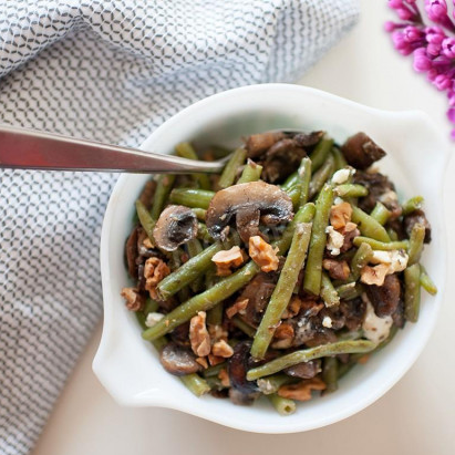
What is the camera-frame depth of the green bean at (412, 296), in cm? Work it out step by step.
Opposite edges: (412, 264), (412, 322)
Physical size parallel to the image plane: about 2.9 cm
Size in the image = 322 - 264 = 58 px
Focal length: about 940 px
Depth = focal length * physical size / size in the image = 940 * 2.9 / 58 = 47.0 cm
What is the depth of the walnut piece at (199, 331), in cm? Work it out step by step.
Opposite edges: (197, 312), (205, 356)
Physical size parallel to the image plane: about 2.2 cm
Size in the image = sqrt((205 - 197)^2 + (356 - 312)^2) = 45 px
Depth = focal length * physical size / size in the image = 940 * 2.2 / 45 = 46.0 cm
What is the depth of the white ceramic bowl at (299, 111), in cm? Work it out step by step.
Opposite edges: (99, 257), (446, 257)
Physical size parallel to the image plane: about 17.6 cm
Size in the image = 446 - 99 = 347 px
Depth = focal length * physical size / size in the image = 940 * 17.6 / 347 = 47.7 cm
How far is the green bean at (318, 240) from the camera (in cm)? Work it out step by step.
Opposite edges: (326, 184), (311, 294)
Physical size parallel to the image plane: about 5.4 cm
Size in the image = sqrt((326 - 311)^2 + (294 - 184)^2) = 111 px
Depth = focal length * physical size / size in the image = 940 * 5.4 / 111 = 45.7 cm
